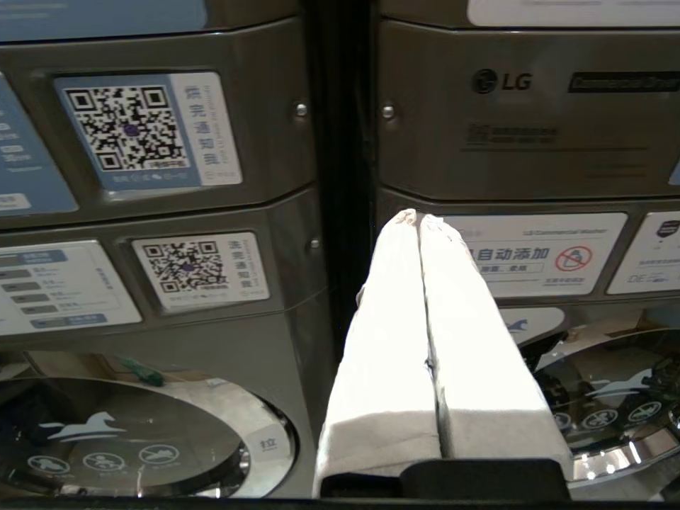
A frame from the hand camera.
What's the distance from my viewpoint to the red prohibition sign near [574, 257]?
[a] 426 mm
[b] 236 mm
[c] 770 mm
a
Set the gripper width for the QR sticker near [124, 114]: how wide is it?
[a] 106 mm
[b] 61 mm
b
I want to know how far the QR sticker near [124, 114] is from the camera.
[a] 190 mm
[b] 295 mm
b
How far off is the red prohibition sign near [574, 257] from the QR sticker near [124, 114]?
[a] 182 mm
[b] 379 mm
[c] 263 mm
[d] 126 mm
b
